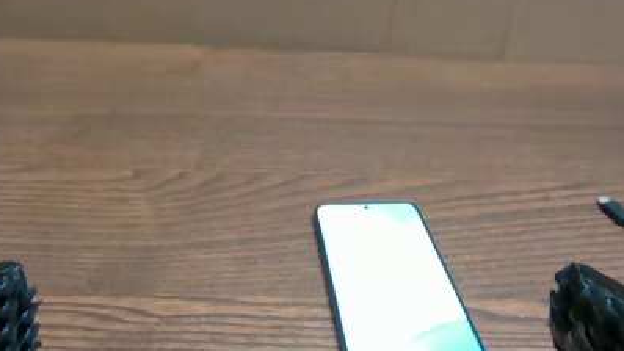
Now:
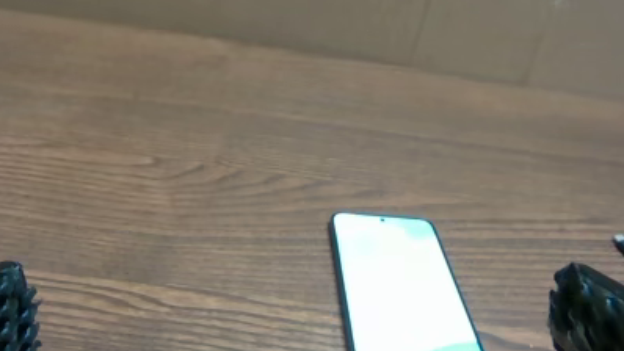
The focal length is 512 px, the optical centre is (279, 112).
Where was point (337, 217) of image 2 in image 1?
[321, 209]
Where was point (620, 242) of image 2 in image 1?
[604, 204]
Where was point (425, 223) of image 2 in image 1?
[409, 206]
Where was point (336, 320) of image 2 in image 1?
[325, 312]
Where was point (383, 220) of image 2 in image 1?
[366, 207]
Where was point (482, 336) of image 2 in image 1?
[471, 312]
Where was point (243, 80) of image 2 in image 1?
[220, 83]
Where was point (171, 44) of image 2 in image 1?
[145, 55]
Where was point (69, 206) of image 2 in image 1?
[51, 227]
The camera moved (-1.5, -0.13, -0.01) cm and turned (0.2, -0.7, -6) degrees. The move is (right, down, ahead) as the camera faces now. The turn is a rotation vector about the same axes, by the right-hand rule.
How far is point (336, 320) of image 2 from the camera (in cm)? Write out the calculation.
In image 1: (325, 312)
Lens distortion: small
Corrected for the turn = (325, 312) rotated by (-0.2, 0.7, 6) degrees = (310, 318)
Disparity in x = 310 - 336 = -26 px
Pixels from centre = 310 - 279 = 31 px
Depth = (focal length × move right - pixels from centre × move ahead) / disparity = (512 × (-1.5) - 31 × (-0.01)) / (-26) = (-768 - (-0.31)) / (-26) = -767.69 / (-26) = 29.5 cm
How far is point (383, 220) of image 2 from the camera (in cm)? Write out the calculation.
In image 1: (366, 207)
Lens distortion: small
Corrected for the turn = (366, 207) rotated by (-0.2, 0.7, 6) degrees = (362, 218)
Disparity in x = 362 - 383 = -21 px
Pixels from centre = 362 - 279 = 83 px
Depth = (focal length × move right - pixels from centre × move ahead) / disparity = (512 × (-1.5) - 83 × (-0.01)) / (-21) = (-768 - (-0.83)) / (-21) = -767.17 / (-21) = 36.5 cm
